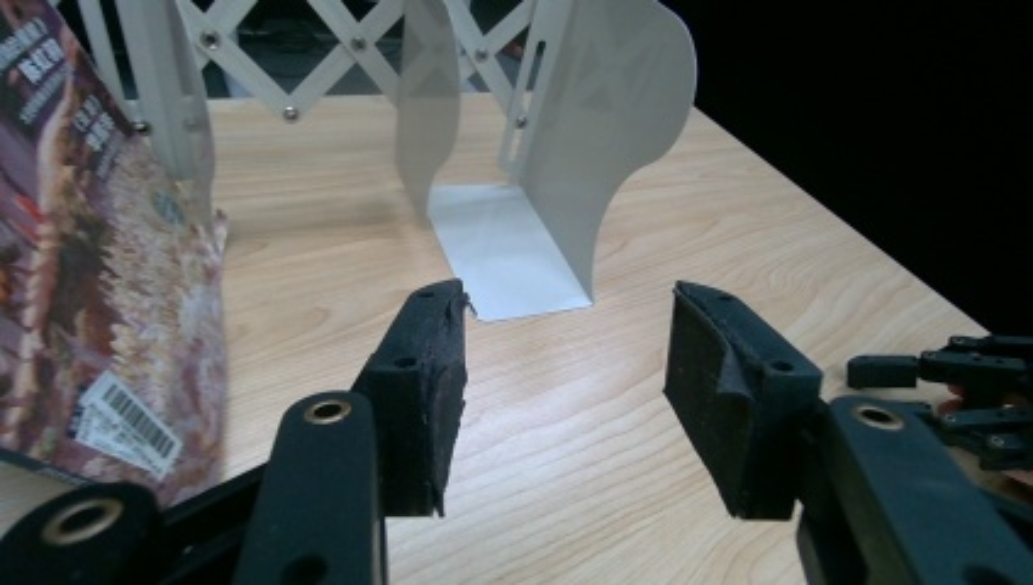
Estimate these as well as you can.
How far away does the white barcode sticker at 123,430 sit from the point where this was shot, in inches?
7.0 in.
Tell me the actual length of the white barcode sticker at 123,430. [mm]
I make the white barcode sticker at 123,430 about 37 mm.
